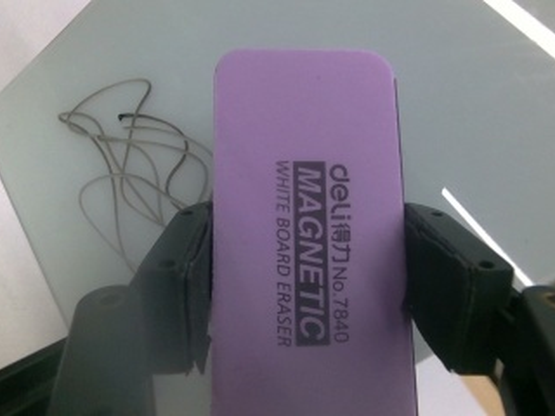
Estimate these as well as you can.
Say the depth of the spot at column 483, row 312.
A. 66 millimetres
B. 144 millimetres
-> A. 66 millimetres
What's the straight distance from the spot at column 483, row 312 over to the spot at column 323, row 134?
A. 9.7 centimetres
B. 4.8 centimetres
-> B. 4.8 centimetres
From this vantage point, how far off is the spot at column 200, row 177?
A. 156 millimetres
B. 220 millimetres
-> A. 156 millimetres
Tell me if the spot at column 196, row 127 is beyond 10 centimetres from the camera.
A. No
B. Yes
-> B. Yes
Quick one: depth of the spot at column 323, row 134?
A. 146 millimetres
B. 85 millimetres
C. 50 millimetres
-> B. 85 millimetres
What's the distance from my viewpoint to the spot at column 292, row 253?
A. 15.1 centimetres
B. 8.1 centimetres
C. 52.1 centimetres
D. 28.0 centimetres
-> B. 8.1 centimetres
